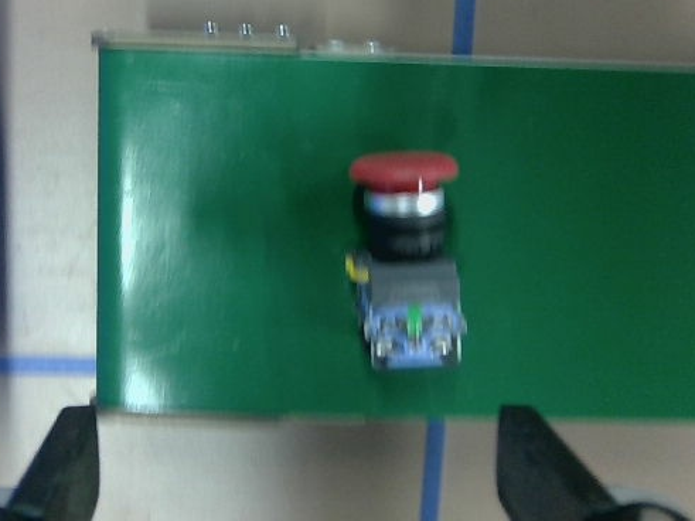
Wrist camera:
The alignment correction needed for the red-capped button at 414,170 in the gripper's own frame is 49 mm to the right and 52 mm up.
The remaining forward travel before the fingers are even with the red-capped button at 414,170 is 100 mm.
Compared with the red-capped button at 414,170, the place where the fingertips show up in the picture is lower.
